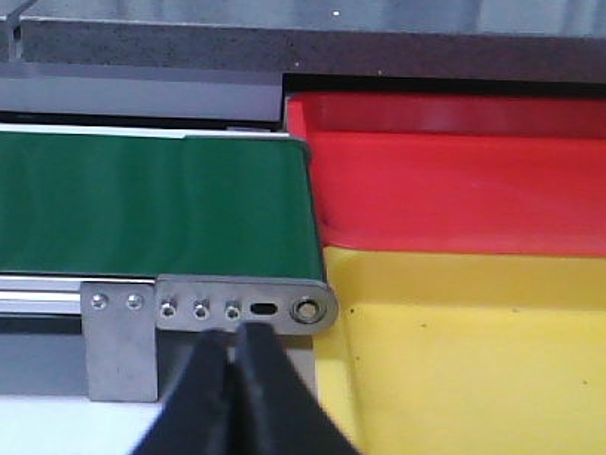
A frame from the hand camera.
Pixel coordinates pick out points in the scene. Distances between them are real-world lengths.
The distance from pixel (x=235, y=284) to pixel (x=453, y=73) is 0.35 meters.
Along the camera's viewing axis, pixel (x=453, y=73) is 0.61 meters out.
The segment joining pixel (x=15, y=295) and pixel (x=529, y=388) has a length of 0.25 meters.
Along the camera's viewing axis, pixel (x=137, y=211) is 0.37 meters out.
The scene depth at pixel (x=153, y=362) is 0.34 meters.
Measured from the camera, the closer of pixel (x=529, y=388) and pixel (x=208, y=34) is pixel (x=529, y=388).
